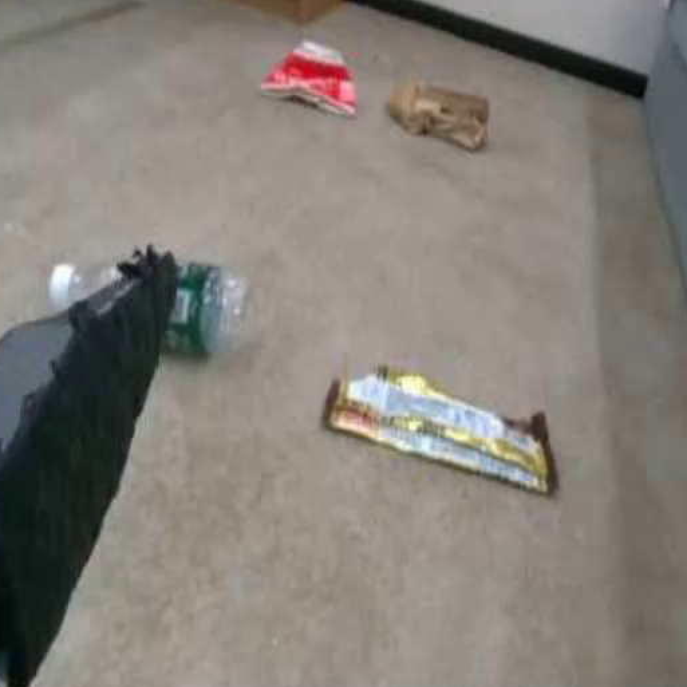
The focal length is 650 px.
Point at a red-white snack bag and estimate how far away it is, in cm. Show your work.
Pixel: (316, 78)
Edge pixels: (278, 64), (354, 86)
Size in the image = √((354 − 278)² + (86 − 64)²) = 79 px
True size ≈ 13.7 cm
Depth = focal length × true size ÷ size in the image = 650 × 13.7 ÷ 79 = 112.7 cm
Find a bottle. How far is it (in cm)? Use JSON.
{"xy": [204, 326], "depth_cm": 57.3}
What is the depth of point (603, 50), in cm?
167.6
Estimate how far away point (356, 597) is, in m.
0.456
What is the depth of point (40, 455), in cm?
7.8
